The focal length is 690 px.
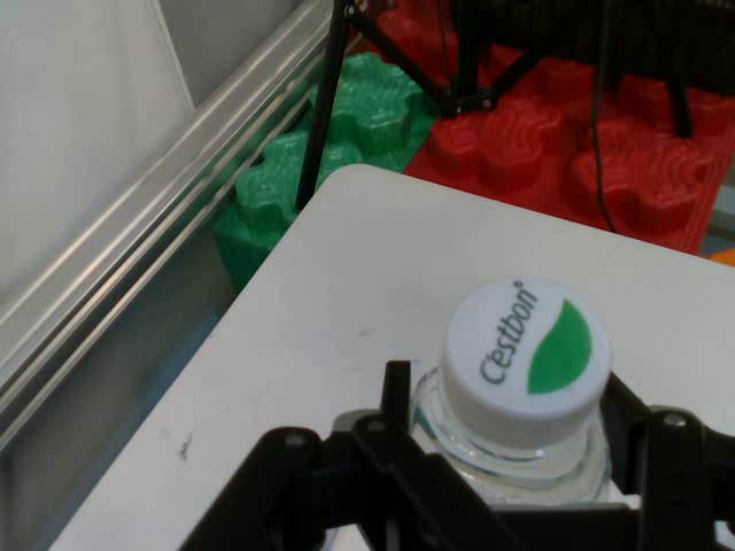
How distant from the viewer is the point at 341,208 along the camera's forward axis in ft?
1.969

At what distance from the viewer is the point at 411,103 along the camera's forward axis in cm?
78.4

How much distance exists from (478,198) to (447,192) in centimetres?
2.7

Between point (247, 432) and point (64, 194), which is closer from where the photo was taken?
point (247, 432)

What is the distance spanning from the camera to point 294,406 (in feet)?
1.583

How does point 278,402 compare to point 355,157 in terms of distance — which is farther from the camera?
point 355,157

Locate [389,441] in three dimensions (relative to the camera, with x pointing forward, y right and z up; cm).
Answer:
(13.3, 0.4, -3.2)

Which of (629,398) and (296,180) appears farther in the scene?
(296,180)

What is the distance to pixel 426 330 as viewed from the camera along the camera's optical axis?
514mm

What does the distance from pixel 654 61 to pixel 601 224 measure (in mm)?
187

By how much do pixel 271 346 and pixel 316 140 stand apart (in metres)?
0.199

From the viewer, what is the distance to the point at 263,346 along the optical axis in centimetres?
51.6

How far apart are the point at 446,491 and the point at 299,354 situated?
408 mm

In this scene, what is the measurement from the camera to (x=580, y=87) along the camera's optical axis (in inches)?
29.79

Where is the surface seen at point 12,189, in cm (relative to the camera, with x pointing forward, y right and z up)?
(58.2, -29.5, 7.0)

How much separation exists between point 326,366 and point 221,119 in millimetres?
345

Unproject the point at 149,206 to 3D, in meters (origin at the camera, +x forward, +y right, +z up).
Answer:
(0.654, -0.205, 0.064)

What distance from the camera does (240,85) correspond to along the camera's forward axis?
0.766 metres

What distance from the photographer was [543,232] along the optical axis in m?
0.563

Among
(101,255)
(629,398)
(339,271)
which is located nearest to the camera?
(629,398)

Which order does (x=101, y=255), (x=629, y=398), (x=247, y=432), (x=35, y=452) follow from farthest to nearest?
(x=35, y=452) > (x=101, y=255) > (x=247, y=432) > (x=629, y=398)

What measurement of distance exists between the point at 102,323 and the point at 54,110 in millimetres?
187

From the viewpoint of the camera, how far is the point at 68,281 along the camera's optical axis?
1.963 feet
